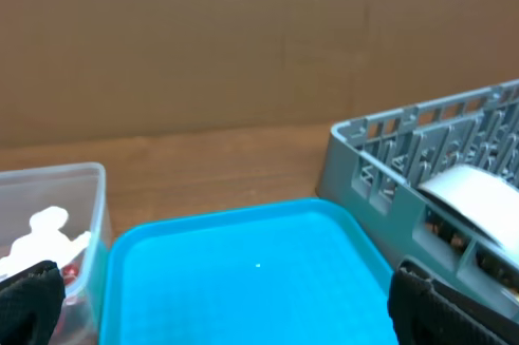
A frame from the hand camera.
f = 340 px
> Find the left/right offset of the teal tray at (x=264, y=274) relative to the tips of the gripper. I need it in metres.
Measured left/right from the fingertips, the teal tray at (x=264, y=274) sits 0.042 m right.
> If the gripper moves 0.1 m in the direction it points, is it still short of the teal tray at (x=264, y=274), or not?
yes
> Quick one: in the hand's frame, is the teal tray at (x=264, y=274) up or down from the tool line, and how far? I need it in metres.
The TCP, moving up or down in the gripper frame to center on the teal tray at (x=264, y=274), needs to go 0.213 m down.
